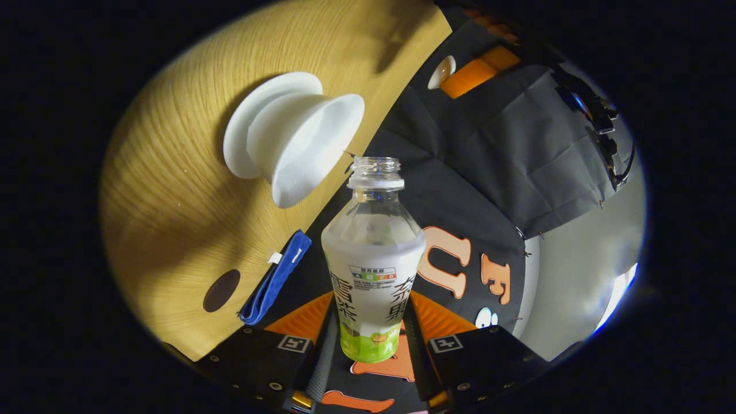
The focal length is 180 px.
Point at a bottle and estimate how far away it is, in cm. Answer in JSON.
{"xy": [374, 259], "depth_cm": 7.8}
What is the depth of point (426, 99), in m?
0.77
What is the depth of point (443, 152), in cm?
82.1
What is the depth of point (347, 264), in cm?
8.1
